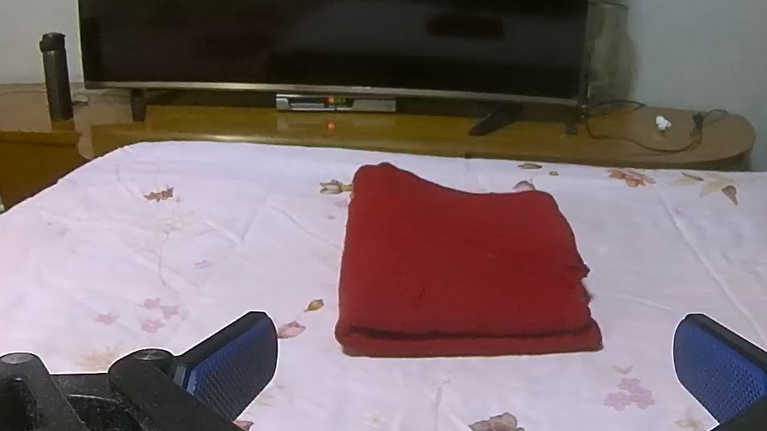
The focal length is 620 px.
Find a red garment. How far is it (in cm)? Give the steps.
Pixel: (462, 266)
Edges: (341, 259), (582, 259)
Span in the image = 582 - 341 = 241 px
Physical span ~ 23.5 cm
Depth = focal length * physical span / span in the image = 620 * 23.5 / 241 = 60.5 cm
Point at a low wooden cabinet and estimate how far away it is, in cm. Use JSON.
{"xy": [397, 133], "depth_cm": 127.2}
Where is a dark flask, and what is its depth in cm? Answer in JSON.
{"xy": [55, 76], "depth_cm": 117.0}
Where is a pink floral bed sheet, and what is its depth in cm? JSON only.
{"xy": [171, 262], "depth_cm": 59.3}
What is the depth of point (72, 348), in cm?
44.7
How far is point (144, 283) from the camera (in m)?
0.553
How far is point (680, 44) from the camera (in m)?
1.542
